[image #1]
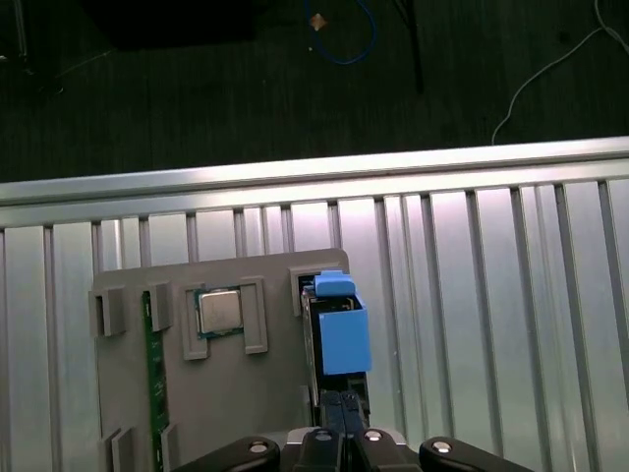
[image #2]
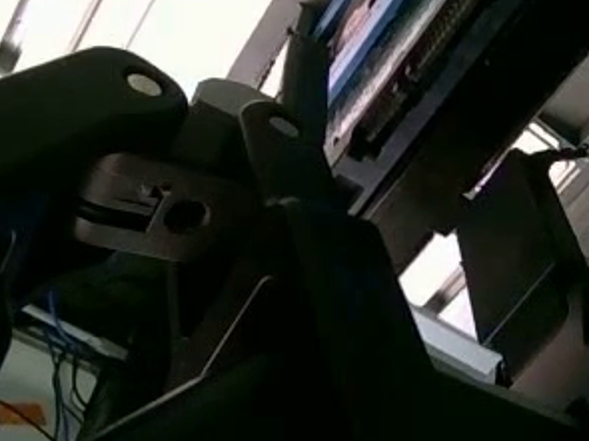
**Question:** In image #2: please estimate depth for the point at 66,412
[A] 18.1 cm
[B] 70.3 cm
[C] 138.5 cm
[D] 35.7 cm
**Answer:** C

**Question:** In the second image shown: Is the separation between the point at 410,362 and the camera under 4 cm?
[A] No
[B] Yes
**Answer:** A

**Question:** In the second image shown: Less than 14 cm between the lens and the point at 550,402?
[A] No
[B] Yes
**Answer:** B

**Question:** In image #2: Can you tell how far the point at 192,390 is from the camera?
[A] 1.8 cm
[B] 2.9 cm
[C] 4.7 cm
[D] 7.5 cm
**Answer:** D

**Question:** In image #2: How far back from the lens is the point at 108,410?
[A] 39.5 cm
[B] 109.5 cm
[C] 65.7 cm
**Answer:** B

